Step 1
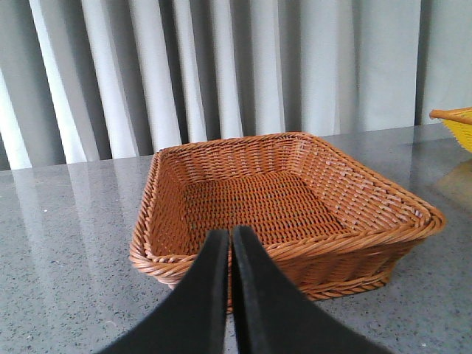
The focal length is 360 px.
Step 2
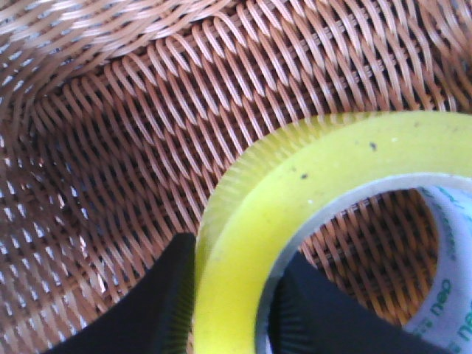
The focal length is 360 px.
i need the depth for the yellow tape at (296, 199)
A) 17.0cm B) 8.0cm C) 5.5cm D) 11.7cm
B
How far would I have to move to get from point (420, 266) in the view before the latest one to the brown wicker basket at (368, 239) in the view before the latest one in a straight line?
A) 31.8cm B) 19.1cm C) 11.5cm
C
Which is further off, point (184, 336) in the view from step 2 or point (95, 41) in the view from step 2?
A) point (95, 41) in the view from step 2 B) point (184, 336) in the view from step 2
A
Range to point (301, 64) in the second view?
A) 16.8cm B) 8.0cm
A
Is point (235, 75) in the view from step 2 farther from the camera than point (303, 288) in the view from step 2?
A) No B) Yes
B
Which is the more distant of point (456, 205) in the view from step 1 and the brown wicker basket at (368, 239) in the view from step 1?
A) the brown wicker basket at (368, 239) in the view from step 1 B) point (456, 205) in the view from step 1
B
